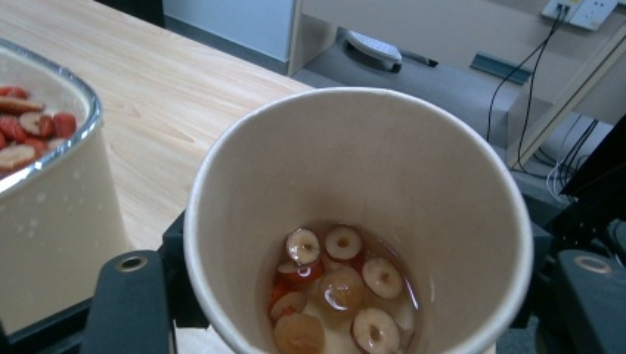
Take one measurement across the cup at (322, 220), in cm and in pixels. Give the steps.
Real size ~ 7.4 cm
Opposite edges: (185, 220), (527, 220)
Size in the image = 527 - 185 = 342 px
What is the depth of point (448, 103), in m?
1.75
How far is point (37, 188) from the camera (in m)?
0.12
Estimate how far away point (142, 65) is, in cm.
41.4
